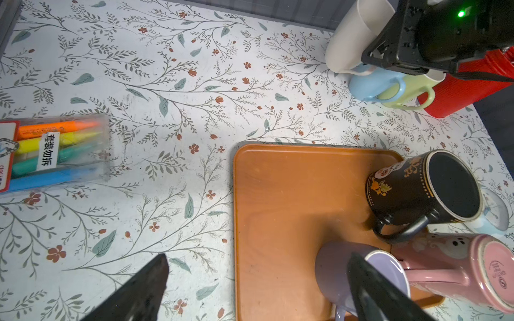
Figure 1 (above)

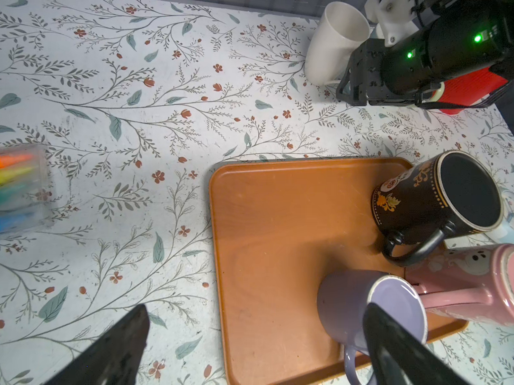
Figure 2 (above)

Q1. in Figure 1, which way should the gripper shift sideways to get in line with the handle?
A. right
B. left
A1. A.

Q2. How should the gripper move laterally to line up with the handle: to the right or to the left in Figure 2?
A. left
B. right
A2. B.

